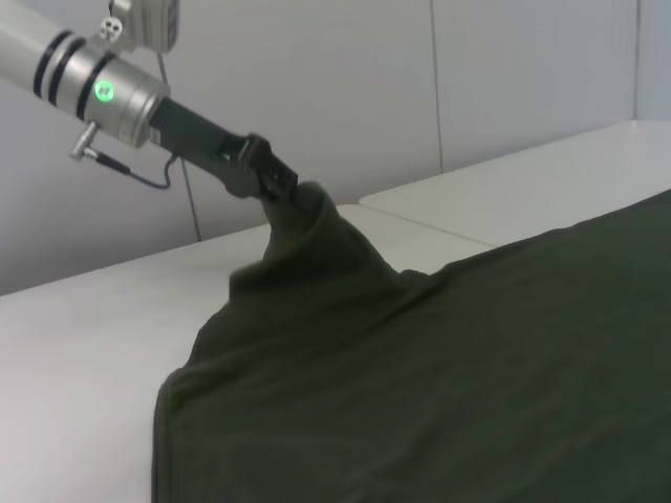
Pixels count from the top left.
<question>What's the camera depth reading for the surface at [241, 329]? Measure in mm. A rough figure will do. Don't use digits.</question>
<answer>Five hundred five millimetres.</answer>
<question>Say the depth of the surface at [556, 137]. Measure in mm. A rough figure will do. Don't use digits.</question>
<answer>One thousand seventy-two millimetres.</answer>
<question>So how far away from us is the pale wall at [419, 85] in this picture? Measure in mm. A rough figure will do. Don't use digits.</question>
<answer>Nine hundred twenty-nine millimetres.</answer>
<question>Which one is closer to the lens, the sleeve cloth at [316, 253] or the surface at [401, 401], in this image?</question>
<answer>The surface at [401, 401].</answer>
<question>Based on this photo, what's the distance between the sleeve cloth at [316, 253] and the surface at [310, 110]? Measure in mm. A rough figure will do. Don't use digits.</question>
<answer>Three hundred seventy-eight millimetres.</answer>
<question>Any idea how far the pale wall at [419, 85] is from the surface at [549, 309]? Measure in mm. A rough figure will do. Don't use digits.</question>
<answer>Five hundred eighteen millimetres.</answer>
